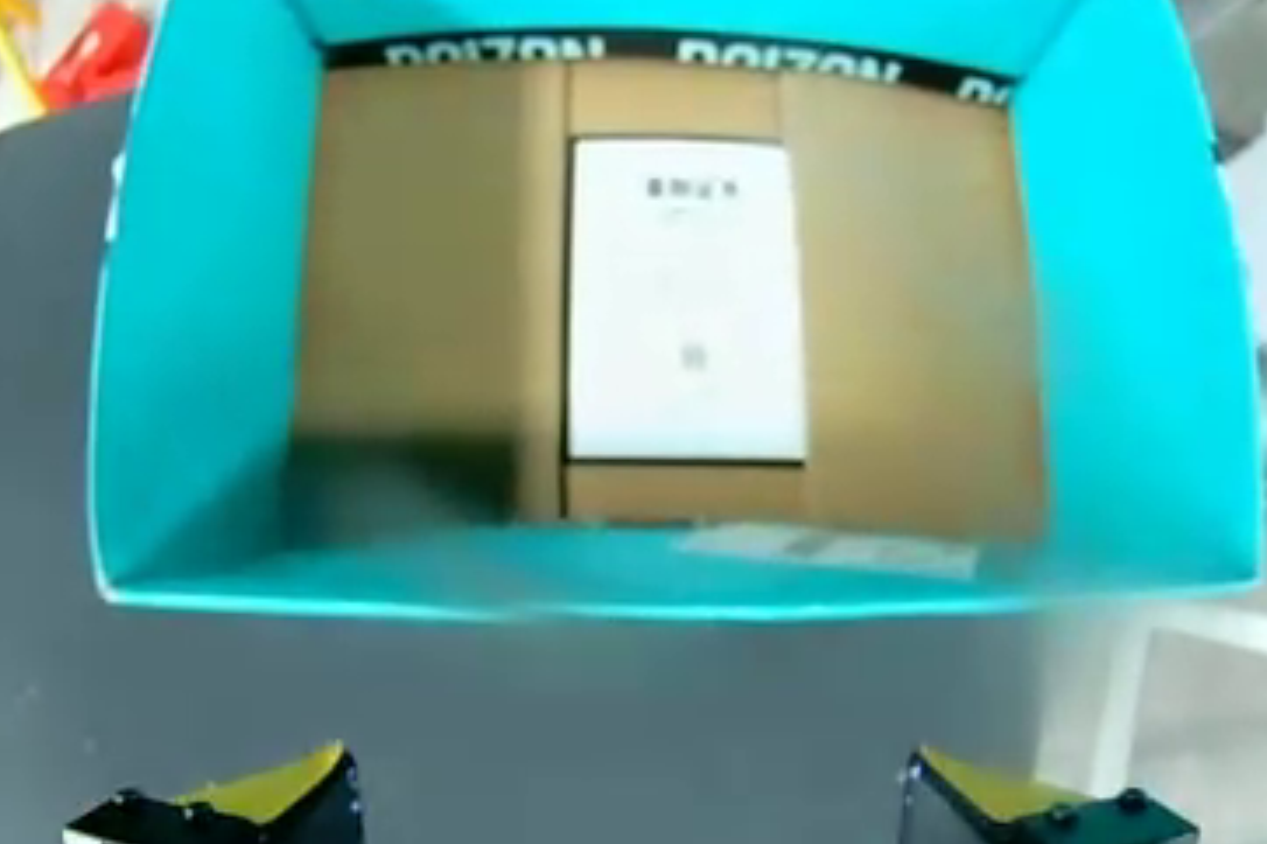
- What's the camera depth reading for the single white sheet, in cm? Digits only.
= 34.5
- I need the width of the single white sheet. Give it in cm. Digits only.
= 11.2
